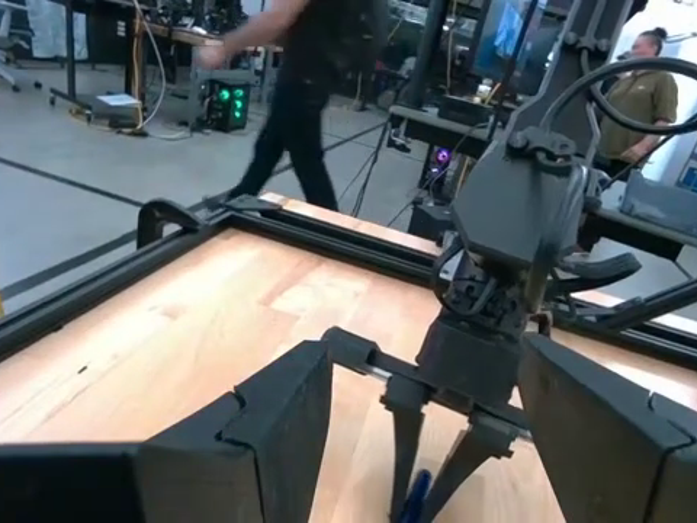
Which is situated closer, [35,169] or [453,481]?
[453,481]

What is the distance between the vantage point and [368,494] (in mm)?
297

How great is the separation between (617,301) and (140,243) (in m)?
0.646

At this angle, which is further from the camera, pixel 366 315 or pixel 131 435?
pixel 366 315

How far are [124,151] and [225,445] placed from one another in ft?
12.697

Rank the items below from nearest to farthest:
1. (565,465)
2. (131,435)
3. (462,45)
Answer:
(565,465) < (131,435) < (462,45)

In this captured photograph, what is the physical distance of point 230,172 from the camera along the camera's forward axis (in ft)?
11.777

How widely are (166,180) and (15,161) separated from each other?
82.5 cm

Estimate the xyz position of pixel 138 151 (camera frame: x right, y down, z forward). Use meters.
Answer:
(-1.538, -0.807, 3.567)

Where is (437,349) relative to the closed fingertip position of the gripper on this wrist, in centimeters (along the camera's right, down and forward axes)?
(3.2, 2.9, 15.1)

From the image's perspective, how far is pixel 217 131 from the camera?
455.8 cm

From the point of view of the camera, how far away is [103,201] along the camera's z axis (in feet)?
8.748

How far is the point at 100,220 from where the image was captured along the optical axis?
246.1 cm

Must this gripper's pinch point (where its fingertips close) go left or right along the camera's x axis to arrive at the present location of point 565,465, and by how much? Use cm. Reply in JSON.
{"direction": "right", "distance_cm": 2.2}

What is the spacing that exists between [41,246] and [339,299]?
6.810ft

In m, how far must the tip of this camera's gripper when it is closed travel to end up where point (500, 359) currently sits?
0.160

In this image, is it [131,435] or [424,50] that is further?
[424,50]

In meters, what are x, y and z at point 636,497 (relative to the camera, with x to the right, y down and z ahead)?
(0.040, 0.033, 0.062)

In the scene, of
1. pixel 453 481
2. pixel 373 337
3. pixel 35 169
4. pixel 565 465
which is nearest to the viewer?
pixel 565 465

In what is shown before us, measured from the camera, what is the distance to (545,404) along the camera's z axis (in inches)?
3.49

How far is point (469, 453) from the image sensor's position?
0.260 metres

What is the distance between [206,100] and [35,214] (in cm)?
242.0

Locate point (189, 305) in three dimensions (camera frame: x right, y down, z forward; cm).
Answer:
(-14.7, 4.1, 44.7)

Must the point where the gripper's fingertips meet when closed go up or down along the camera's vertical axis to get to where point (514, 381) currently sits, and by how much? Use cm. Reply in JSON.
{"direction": "down", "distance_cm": 4.5}

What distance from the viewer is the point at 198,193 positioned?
3056mm

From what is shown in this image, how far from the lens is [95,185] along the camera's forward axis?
9.325 feet

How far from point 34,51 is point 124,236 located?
3095 millimetres
